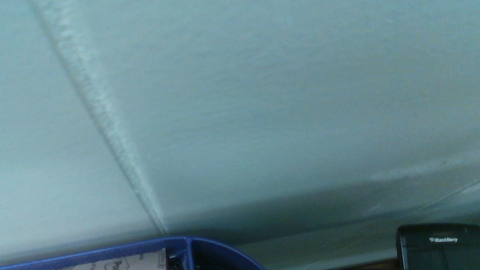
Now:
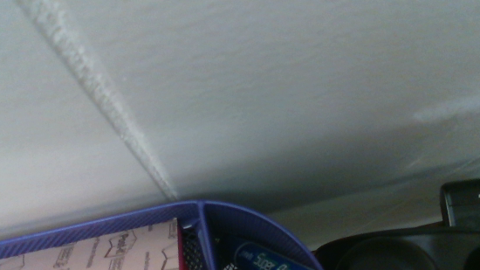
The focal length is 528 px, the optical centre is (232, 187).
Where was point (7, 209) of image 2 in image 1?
[22, 242]
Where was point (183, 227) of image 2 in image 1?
[170, 257]
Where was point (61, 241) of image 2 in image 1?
[61, 266]
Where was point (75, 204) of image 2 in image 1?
[79, 238]
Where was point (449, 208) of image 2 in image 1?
[403, 248]
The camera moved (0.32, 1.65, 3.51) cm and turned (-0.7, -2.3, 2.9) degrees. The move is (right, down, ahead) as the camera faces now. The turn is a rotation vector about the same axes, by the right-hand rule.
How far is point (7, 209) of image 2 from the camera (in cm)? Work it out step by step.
Match in image 1: (22, 242)
Lens distortion: small
With the camera's turn undone = (22, 242) rotated by (0.7, 2.3, -2.9) degrees = (49, 245)
Disparity in x = 49 - 7 = 42 px
Pixels from centre = 49 - 232 = -183 px
Depth = (focal length · move right - pixels from centre · move ahead) / disparity = (528 · 0.32 - (-183) · 3.51) / 42 = (168.96 - (-642.33)) / 42 = 811.29 / 42 = 19.3 cm
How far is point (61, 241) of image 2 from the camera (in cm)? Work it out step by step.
Match in image 1: (61, 266)
Lens distortion: small
With the camera's turn undone = (61, 266) rotated by (0.7, 2.3, -2.9) degrees = (88, 266)
Disparity in x = 88 - 61 = 27 px
Pixels from centre = 88 - 232 = -144 px
Depth = (focal length · move right - pixels from centre · move ahead) / disparity = (528 · 0.32 - (-144) · 3.51) / 27 = (168.96 - (-505.44)) / 27 = 674.4 / 27 = 25.0 cm
